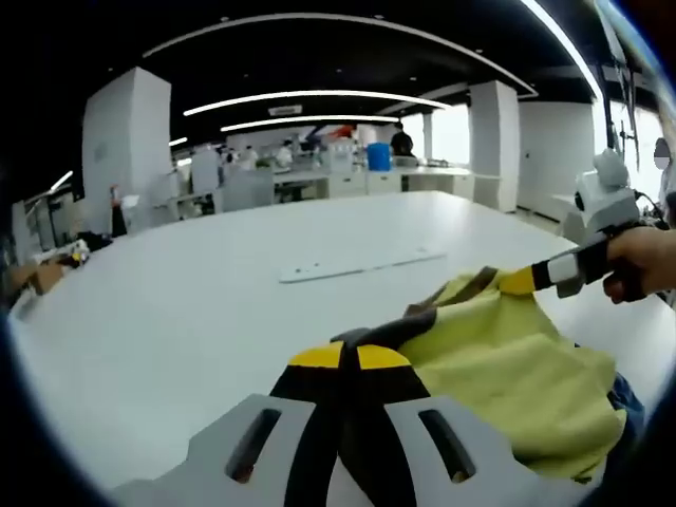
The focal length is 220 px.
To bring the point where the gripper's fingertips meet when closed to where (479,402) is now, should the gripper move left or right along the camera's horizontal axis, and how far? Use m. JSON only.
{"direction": "right", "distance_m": 0.089}

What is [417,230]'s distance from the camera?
0.49 m

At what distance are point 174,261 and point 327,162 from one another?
200.7cm

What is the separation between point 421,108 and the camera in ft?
17.18

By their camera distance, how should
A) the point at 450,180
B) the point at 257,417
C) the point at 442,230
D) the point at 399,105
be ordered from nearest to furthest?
the point at 257,417 → the point at 442,230 → the point at 450,180 → the point at 399,105

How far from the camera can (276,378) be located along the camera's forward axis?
0.538 ft

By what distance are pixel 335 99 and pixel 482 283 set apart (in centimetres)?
645.3

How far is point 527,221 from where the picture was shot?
10.107 ft

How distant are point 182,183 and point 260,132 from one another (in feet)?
15.34

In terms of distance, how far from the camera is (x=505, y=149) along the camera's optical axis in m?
3.14

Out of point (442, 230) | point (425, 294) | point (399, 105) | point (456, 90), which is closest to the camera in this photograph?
point (425, 294)

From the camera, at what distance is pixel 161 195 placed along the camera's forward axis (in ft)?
5.59

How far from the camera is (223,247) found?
1.484ft

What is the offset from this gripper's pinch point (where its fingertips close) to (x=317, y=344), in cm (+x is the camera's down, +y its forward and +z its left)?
(4.4, 7.9, 2.6)

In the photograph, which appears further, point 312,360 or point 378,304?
point 378,304

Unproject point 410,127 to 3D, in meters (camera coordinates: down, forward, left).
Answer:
(-3.482, 5.628, -1.823)

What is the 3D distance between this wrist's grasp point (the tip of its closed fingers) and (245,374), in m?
0.12

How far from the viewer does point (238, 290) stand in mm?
293

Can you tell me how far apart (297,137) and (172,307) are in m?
6.20

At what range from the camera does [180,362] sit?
0.531 feet

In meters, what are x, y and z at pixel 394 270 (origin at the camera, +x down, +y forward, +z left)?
(0.034, 0.334, -0.072)

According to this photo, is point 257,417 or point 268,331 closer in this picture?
point 257,417

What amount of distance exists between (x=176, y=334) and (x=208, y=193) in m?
2.08

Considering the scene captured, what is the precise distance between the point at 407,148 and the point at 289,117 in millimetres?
3691

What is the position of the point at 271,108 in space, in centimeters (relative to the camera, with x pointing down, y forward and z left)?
(-392.6, 516.9, 210.4)

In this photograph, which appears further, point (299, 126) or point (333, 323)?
point (299, 126)

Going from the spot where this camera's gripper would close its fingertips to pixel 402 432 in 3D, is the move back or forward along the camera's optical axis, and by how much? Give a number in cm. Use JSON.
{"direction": "back", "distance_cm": 8.0}
